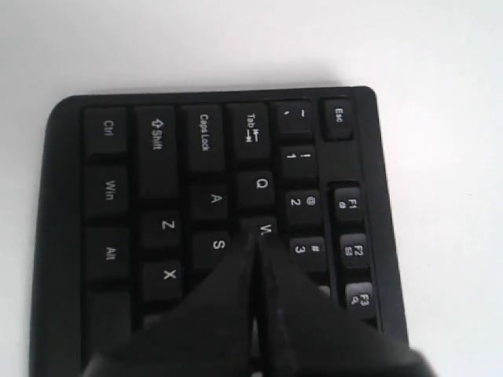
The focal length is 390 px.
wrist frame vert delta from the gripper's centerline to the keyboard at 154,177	up 0.7in
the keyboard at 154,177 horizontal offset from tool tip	left 1.5in
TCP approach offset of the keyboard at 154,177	1.6in
